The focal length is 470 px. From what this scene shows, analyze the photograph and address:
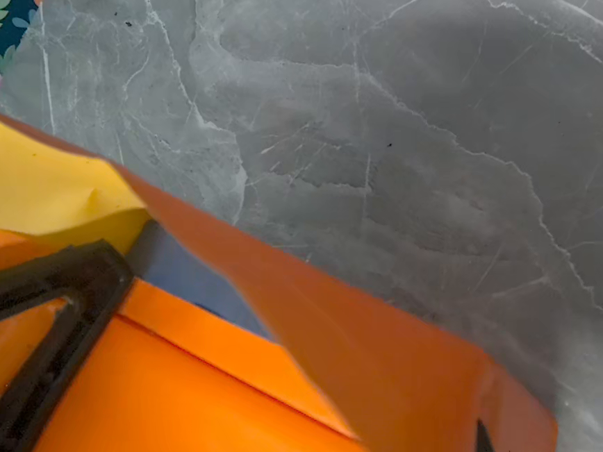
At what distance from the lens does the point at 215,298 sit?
15.4 cm

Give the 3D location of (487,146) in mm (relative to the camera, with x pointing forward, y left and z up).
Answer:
(240, -102, 41)

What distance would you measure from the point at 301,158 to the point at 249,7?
15.4cm

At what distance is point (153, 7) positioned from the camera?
18.90 inches

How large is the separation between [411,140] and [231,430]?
183mm

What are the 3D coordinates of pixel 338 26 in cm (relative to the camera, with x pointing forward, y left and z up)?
(33.2, -2.7, 13.5)

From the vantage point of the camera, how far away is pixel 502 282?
0.716 ft

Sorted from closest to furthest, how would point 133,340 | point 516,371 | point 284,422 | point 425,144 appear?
point 284,422 < point 133,340 < point 516,371 < point 425,144

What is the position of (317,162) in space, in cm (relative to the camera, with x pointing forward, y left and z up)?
(31.1, -1.3, 3.9)

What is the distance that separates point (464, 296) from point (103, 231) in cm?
15.6

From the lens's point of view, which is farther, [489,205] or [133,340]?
[489,205]

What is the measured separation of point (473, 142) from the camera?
0.245 metres

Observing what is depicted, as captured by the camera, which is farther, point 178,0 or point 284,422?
point 178,0

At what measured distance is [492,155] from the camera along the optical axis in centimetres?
23.7

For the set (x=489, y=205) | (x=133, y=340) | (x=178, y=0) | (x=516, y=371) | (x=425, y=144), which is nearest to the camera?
(x=133, y=340)

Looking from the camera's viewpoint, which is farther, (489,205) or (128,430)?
(489,205)

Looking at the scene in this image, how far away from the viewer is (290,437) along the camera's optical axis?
13.1cm

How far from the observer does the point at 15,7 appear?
2.202 ft

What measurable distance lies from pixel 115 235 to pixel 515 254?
6.57 inches

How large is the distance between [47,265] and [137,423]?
4.6 cm

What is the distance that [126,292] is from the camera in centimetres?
16.1

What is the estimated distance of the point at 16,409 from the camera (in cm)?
15.2

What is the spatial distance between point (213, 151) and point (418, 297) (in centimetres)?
19.8
